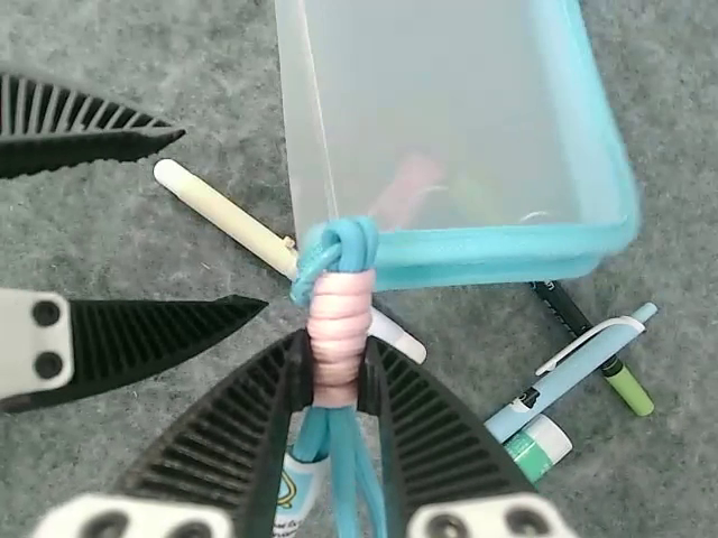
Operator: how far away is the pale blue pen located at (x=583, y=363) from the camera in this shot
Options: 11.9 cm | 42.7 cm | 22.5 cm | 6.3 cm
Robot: 22.5 cm
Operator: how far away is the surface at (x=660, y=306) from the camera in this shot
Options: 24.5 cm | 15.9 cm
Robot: 24.5 cm
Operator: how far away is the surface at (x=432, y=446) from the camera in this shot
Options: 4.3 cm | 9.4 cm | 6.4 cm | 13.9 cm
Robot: 9.4 cm
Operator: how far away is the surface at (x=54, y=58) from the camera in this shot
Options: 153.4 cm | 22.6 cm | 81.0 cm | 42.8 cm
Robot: 22.6 cm
